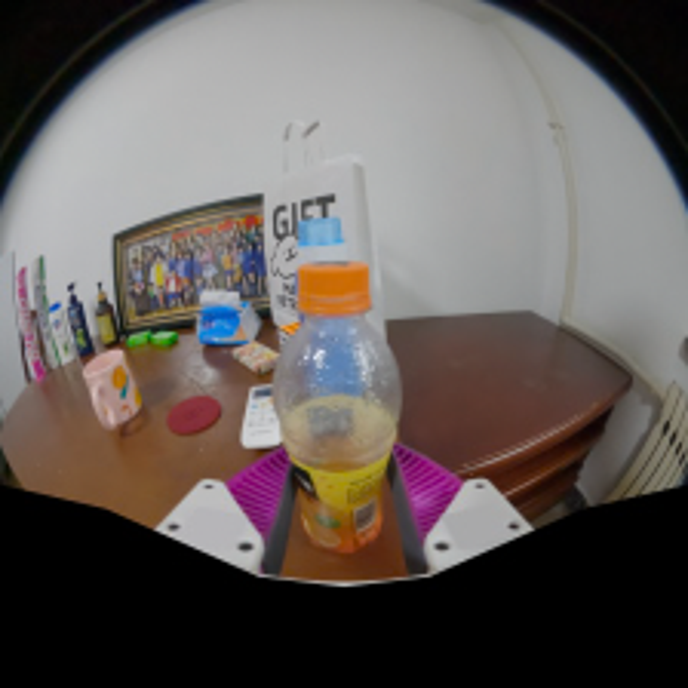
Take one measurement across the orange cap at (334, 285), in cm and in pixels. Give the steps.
Real size ≈ 1.7 cm
Endpoints: (334, 265), (334, 314)
Size in pixels = 314 − 265 = 49 px
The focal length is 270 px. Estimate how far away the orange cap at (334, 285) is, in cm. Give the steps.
Depth = focal length × real size ÷ size in pixels = 270 × 1.7 ÷ 49 = 9.4 cm
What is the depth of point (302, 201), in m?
0.45
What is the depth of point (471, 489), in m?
0.09
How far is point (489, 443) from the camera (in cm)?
31.9
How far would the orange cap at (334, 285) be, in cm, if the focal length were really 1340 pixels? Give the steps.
Depth = focal length × real size ÷ size in pixels = 1340 × 1.7 ÷ 49 = 46.5 cm
